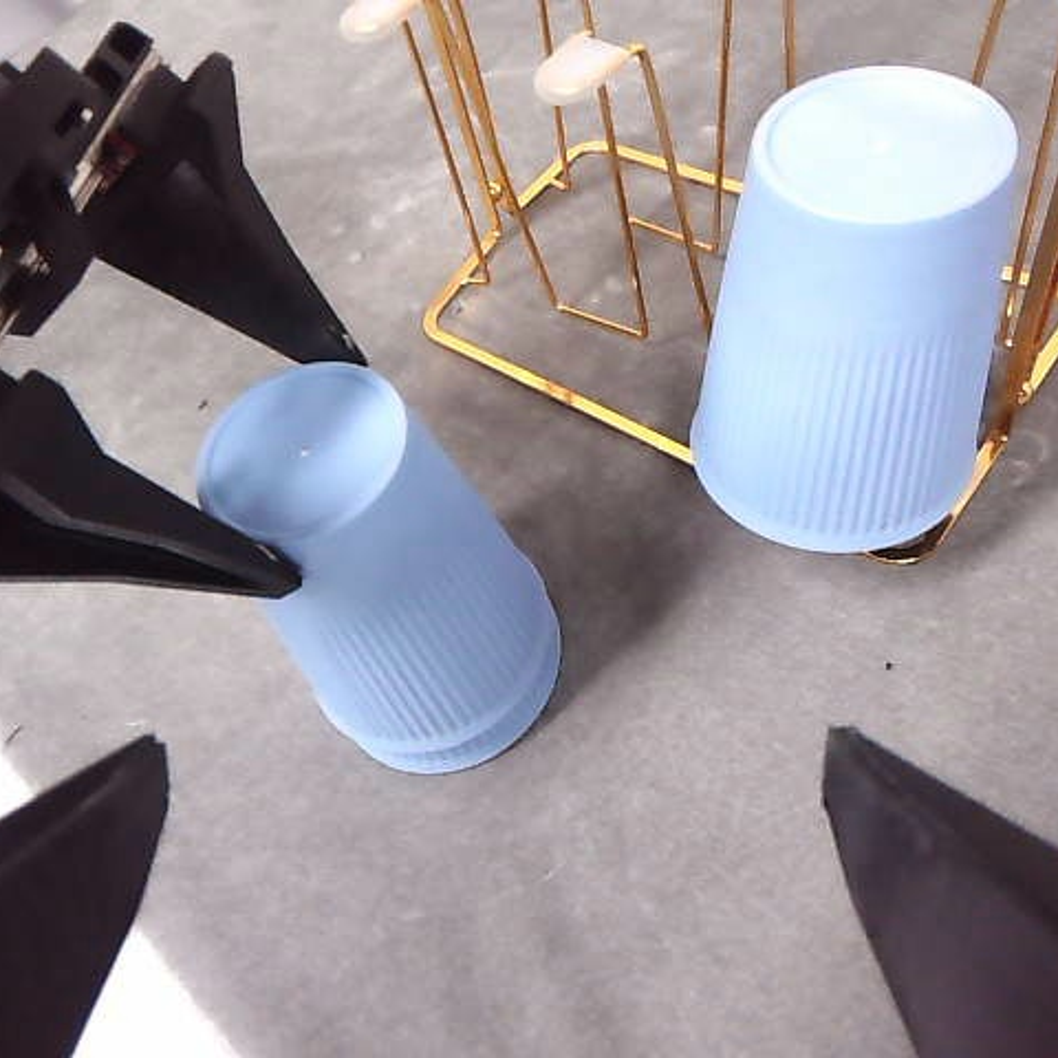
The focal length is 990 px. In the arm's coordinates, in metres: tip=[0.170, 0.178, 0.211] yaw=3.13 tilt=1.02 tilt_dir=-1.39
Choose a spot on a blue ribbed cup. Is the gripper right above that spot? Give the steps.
Blue ribbed cup: pixel (417, 627)
Spot straight below the gripper: (701, 1026)
Offset right in the image ≈ -0.053 m
Offset up in the image ≈ 0.083 m
Image right, in the arm's axes = (cos(yaw), sin(yaw)) = (cos(3.13), sin(3.13)) = (-1.000, 0.012)
Image up, in the arm's axes = (-sin(yaw), cos(yaw)) = (-0.012, -1.000)
Move = offset right × image right + offset up × image up = -0.053 × (-1.000, 0.012) + 0.083 × (-0.012, -1.000) = (0.052, -0.084) m
New position = tip + move = (0.170, 0.178) + (0.052, -0.084) = (0.222, 0.094) m
Distance to move = √(0.052² + (-0.084)²) = 0.099 m
Lined up (within 0.02 m)? 0.099 ≥ 0.02, so no
